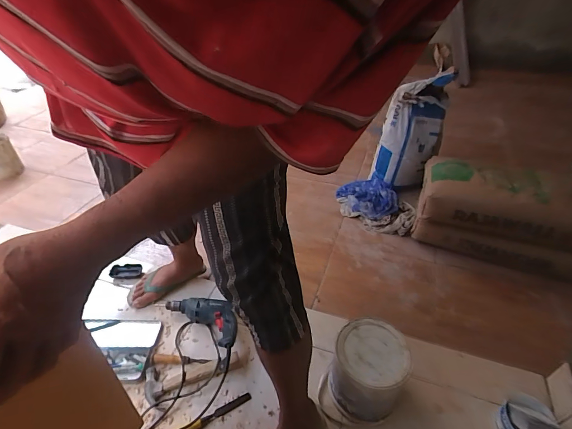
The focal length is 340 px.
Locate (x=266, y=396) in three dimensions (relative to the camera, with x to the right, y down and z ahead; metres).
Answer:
(-0.052, 0.477, 0.882)

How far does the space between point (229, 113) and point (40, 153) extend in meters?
2.240

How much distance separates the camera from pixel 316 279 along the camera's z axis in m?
1.240

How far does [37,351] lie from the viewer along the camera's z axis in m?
0.310

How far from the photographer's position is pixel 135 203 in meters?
0.323

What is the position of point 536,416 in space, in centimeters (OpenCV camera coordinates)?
(57.8, 46.5, 77.5)

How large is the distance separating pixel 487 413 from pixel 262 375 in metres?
0.578

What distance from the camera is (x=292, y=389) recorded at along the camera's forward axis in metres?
0.708

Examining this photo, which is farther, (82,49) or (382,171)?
(382,171)

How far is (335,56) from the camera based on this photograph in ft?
0.688

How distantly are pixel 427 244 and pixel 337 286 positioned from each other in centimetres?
53.3

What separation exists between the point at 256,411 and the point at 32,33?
88.3 centimetres

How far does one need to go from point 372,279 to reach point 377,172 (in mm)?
629

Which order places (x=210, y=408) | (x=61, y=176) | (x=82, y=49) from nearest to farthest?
1. (x=82, y=49)
2. (x=210, y=408)
3. (x=61, y=176)

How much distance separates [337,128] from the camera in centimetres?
32.5

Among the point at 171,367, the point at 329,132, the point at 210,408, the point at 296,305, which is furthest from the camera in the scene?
the point at 171,367

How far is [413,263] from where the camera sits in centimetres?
133.4

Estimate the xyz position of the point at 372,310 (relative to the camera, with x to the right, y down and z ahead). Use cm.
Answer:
(27.8, 31.0, 108.2)

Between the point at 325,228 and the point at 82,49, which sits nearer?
the point at 82,49

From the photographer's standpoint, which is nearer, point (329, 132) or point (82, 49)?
point (82, 49)

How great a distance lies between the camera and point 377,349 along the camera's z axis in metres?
0.792

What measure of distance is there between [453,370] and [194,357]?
0.725 m

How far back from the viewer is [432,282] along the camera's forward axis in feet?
4.075
